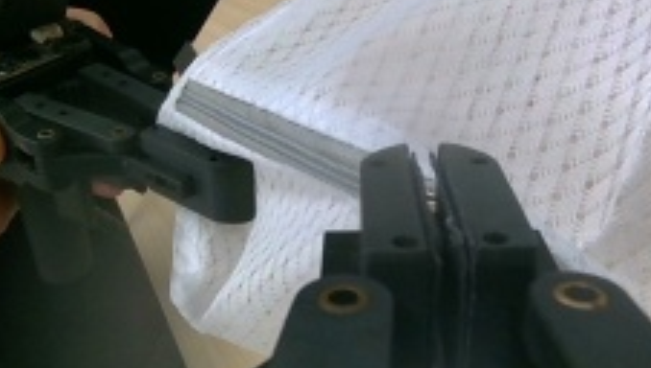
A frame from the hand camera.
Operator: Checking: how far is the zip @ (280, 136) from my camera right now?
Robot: 16.7 centimeters
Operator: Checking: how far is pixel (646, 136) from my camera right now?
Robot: 15.9 centimeters
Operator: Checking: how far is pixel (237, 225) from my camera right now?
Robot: 19.4 centimeters
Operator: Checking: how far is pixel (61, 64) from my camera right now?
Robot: 21.5 centimeters
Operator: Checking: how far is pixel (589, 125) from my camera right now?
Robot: 16.8 centimeters
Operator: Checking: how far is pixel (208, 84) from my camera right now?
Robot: 18.0 centimeters
